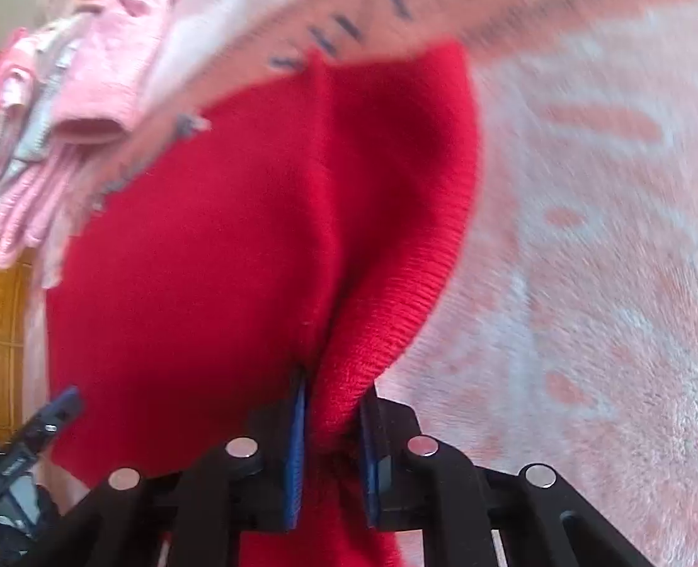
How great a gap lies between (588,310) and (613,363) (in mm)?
18

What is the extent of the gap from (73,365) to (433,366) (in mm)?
334

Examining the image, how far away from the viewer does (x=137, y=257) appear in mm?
236

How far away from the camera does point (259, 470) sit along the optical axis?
0.250 feet

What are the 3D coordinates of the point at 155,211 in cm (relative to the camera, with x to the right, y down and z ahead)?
(-13.1, -4.8, 23.7)

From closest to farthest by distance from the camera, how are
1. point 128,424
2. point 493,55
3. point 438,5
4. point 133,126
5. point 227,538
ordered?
1. point 227,538
2. point 493,55
3. point 438,5
4. point 128,424
5. point 133,126

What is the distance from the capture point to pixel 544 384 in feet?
0.347

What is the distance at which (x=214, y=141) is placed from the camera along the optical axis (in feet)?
0.699

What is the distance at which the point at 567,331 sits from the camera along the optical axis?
0.343ft

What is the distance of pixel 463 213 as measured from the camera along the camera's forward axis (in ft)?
0.388

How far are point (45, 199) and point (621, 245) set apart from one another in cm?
69.2

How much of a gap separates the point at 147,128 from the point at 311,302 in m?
0.295

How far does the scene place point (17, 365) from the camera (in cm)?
124.7

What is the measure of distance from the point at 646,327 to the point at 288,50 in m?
0.236

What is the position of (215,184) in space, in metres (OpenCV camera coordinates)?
(-0.072, -0.053, 0.196)

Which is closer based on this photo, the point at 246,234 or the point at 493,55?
the point at 493,55

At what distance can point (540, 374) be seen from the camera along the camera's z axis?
0.107 meters

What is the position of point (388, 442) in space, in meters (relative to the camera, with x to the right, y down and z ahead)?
(0.009, 0.037, 0.084)

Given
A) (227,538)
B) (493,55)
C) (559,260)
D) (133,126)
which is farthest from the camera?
(133,126)

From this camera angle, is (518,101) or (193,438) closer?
(518,101)

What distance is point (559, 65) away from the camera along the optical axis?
11.4 centimetres

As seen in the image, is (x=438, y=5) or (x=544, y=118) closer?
(x=544, y=118)

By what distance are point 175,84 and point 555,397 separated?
37.0 centimetres
